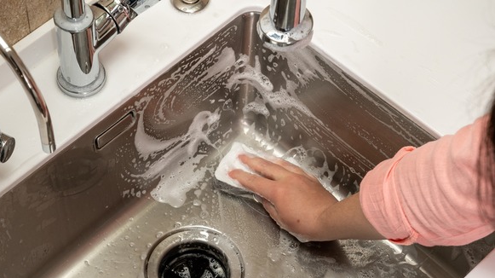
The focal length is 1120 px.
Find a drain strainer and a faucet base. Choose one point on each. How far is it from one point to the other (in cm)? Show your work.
Drain strainer: at (194, 269), depth ≈ 138.4 cm
Faucet base: at (284, 36), depth ≈ 113.2 cm
Difference in the image plane ≈ 26.7 cm
Depth difference = 138.4 − 113.2 = 25.2 cm
Distance = √(difference in the image plane² + depth difference²) = √(26.7² + 25.2²) = 36.7 cm
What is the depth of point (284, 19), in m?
1.12
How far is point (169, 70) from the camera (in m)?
1.30
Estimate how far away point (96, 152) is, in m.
1.29
